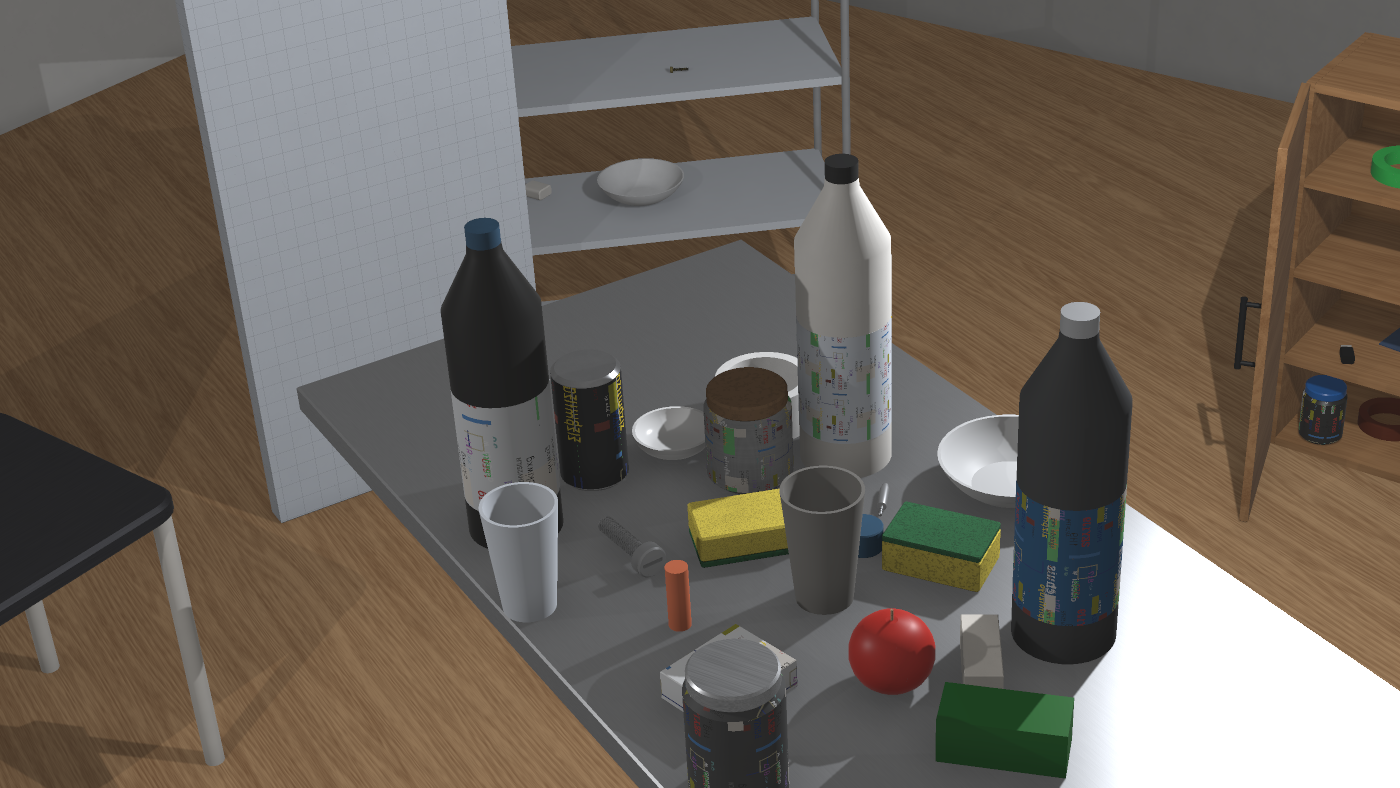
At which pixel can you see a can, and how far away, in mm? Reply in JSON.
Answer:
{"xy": [590, 419], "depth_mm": 1943}

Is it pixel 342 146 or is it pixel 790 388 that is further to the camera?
pixel 342 146

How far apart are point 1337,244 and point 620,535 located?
2010mm

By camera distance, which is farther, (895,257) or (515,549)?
(895,257)

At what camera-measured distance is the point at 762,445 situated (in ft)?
6.361

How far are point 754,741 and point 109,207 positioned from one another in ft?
11.273

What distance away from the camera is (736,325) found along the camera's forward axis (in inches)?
88.42

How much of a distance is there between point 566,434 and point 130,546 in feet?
5.860

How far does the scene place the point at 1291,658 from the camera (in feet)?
5.680

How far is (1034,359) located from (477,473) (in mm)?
2187

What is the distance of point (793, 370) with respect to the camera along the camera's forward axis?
2083 mm

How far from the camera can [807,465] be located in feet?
6.575

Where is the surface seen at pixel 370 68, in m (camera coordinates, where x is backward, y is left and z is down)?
(-3.277, 0.515, -0.508)

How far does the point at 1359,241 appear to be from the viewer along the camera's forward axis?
3510 millimetres

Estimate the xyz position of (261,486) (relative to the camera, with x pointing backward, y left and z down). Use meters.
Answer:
(-3.662, 0.765, 0.161)

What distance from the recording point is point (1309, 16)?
4.685m

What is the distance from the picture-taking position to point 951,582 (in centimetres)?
183.2

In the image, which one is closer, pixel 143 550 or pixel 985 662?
pixel 985 662
